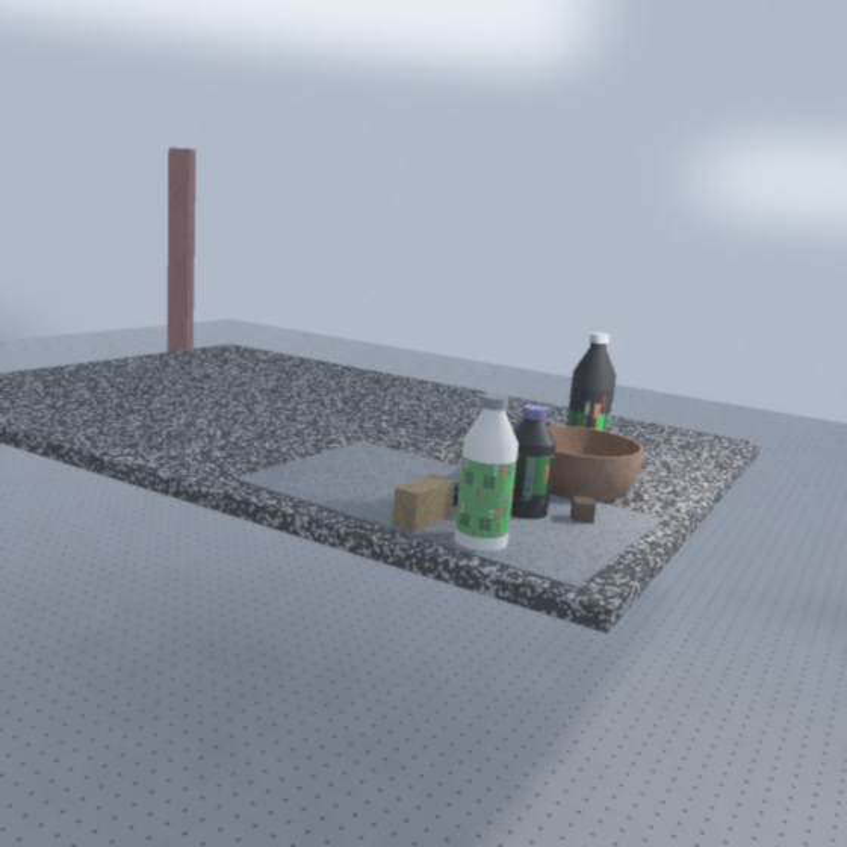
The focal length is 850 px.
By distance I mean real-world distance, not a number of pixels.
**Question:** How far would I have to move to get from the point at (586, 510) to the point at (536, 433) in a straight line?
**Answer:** Around 120 mm

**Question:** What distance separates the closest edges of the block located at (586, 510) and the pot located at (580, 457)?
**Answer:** Around 50 mm

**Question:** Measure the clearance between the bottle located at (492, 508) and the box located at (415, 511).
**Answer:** Around 40 mm

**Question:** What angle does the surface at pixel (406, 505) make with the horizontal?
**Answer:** Around 90 deg

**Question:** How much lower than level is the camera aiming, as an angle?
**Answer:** Around 14 deg

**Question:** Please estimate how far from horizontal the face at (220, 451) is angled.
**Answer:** Around 0 deg

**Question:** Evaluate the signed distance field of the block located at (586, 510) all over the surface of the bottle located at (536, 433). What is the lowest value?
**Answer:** Around 29 mm

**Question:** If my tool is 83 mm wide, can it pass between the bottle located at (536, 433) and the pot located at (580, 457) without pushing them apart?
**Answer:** No

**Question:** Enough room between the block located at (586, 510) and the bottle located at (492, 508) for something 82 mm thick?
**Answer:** Yes

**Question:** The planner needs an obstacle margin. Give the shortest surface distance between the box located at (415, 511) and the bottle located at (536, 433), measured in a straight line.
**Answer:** Around 73 mm

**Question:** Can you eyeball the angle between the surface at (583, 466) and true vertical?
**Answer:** Around 3 deg

